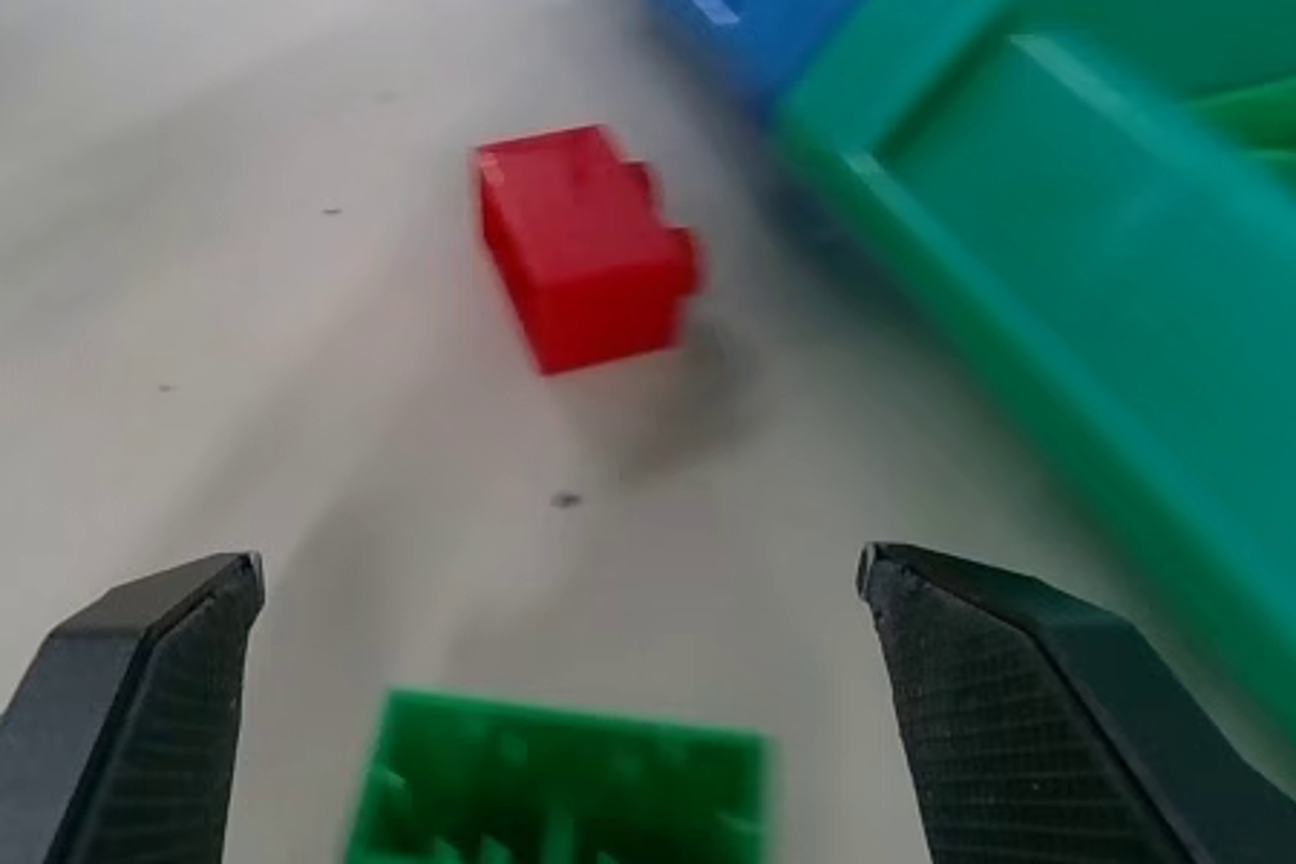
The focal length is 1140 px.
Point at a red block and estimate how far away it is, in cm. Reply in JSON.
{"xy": [600, 277], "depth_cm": 14.4}
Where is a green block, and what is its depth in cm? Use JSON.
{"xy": [531, 839], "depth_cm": 10.2}
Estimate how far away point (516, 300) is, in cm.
15.9
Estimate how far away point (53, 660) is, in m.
0.073
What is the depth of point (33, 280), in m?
0.179
